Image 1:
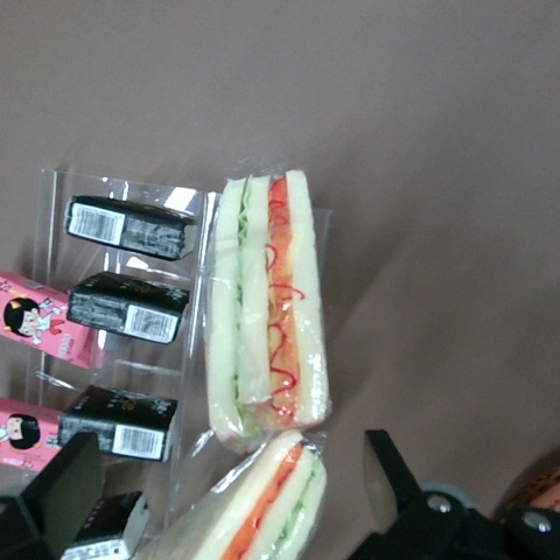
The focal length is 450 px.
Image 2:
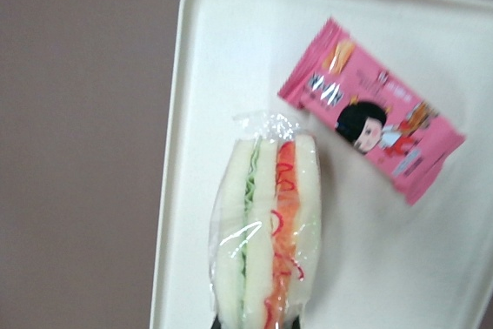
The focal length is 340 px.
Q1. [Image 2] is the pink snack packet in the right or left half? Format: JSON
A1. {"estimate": "right"}

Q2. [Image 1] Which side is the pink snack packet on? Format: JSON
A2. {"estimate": "left"}

